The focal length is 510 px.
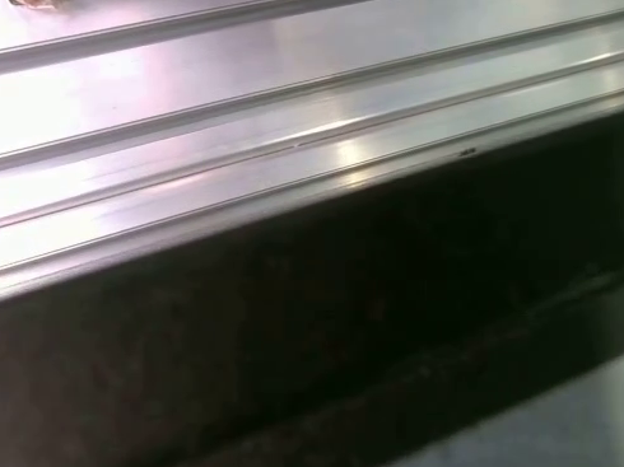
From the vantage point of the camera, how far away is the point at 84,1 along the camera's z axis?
0.629 feet

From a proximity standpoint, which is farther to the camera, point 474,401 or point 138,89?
point 138,89

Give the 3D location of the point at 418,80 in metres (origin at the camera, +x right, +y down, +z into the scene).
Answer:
(0.044, -0.064, 0.211)

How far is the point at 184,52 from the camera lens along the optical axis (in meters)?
0.20

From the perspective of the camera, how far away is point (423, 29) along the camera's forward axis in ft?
0.71

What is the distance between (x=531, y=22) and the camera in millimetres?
226

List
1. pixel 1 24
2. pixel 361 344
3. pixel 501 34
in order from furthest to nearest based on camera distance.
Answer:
pixel 501 34 > pixel 1 24 > pixel 361 344

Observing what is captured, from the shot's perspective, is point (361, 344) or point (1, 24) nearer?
point (361, 344)

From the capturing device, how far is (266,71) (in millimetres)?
200

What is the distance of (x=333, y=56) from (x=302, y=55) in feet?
0.04

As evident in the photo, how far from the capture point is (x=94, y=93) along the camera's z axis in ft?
0.61

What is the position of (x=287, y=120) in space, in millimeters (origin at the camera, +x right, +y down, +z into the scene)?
(-10, -44, 198)

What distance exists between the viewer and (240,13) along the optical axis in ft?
0.67

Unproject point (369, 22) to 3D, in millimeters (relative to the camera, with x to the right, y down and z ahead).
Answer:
(24, -88, 212)

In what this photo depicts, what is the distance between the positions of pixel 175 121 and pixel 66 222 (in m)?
0.05

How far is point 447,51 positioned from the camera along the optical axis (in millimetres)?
215

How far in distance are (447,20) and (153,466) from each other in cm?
20.8

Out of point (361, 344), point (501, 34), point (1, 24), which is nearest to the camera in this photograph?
point (361, 344)

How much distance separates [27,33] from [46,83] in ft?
0.07

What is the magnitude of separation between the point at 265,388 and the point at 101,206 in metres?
0.09

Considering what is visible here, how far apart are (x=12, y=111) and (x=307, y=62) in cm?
10.9

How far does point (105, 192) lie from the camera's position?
0.596 feet

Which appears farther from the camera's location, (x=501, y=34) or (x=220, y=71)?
(x=501, y=34)
